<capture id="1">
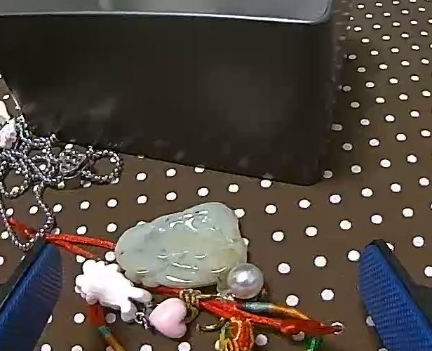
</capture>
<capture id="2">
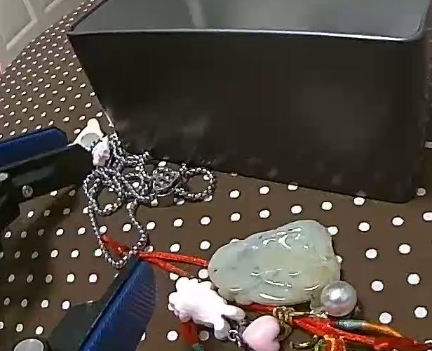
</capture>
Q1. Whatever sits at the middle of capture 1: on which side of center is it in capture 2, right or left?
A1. right

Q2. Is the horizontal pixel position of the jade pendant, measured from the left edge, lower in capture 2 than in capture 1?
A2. no

